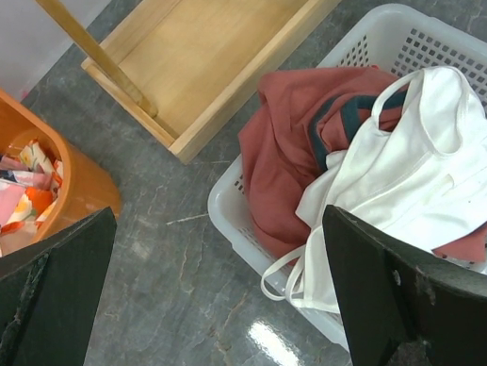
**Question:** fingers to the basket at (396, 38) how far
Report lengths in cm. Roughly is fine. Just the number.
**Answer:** 42

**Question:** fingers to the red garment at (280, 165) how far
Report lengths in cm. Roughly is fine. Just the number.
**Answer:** 28

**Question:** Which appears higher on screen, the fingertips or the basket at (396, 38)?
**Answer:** the basket at (396, 38)

